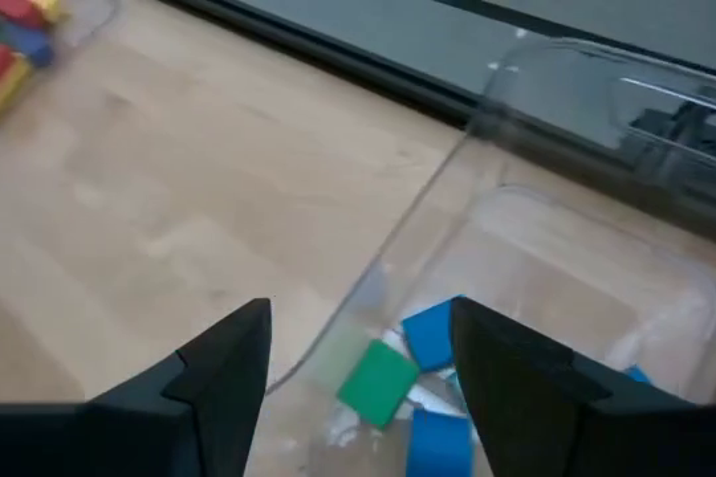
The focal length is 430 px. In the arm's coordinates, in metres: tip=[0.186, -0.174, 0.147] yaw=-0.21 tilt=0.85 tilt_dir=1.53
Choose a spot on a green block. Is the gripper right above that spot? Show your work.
Green block: at (385, 375)
Where the gripper would land: (392, 388)
Gap right in the image ≈ -0.003 m
Gap up in the image ≈ 0.006 m
Image right, in the arm's axes = (cos(yaw), sin(yaw)) = (cos(-0.21), sin(-0.21)) = (0.978, -0.208)
Image up, in the arm's axes = (-sin(yaw), cos(yaw)) = (0.208, 0.978)
Move = gap right × image right + gap up × image up = -0.003 × (0.978, -0.208) + 0.006 × (0.208, 0.978) = (-0.002, 0.006) m
New position = tip + move = (0.186, -0.174) + (-0.002, 0.006) = (0.184, -0.168) m
Distance to move = √((-0.002)² + 0.006²) = 0.006 m
Lined up (within 0.02 m)? 0.006 < 0.02, so yes
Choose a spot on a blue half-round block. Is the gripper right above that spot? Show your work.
Blue half-round block: at (426, 325)
Where the gripper would land: (392, 388)
Gap right in the image ≈ 0.021 m
Gap up in the image ≈ 0.033 m
Image right, in the arm's axes = (cos(yaw), sin(yaw)) = (cos(-0.21), sin(-0.21)) = (0.978, -0.208)
Image up, in the arm's axes = (-sin(yaw), cos(yaw)) = (0.208, 0.978)
Move = gap right × image right + gap up × image up = 0.021 × (0.978, -0.208) + 0.033 × (0.208, 0.978) = (0.027, 0.028) m
New position = tip + move = (0.186, -0.174) + (0.027, 0.028) = (0.213, -0.146) m
Distance to move = √(0.027² + 0.028²) = 0.039 m
Lined up (within 0.02 m)? 0.039 ≥ 0.02, so no
